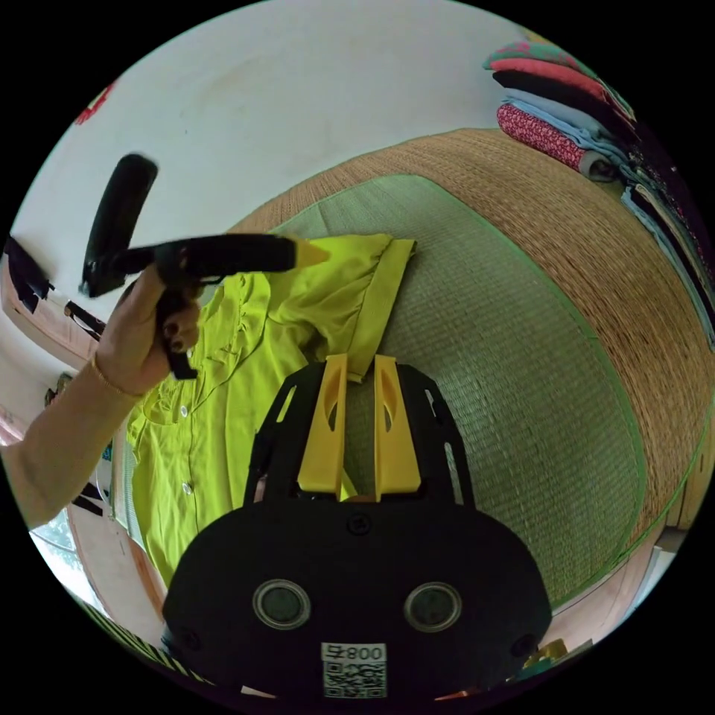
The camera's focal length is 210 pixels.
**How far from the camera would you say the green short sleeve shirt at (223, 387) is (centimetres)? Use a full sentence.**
The range from the camera to the green short sleeve shirt at (223, 387) is 25 cm.

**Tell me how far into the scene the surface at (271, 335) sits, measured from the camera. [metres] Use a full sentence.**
The surface at (271, 335) is at a depth of 0.23 m.

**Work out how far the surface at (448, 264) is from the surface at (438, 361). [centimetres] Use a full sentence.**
The surface at (448, 264) and the surface at (438, 361) sit about 11 cm from each other.

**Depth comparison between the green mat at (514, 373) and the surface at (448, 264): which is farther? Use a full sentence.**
Of the green mat at (514, 373) and the surface at (448, 264), the more distant from the viewpoint is the surface at (448, 264).

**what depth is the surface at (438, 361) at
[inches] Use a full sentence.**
The camera sees the surface at (438, 361) at a depth of 7 in.

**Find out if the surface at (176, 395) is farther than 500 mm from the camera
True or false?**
False.

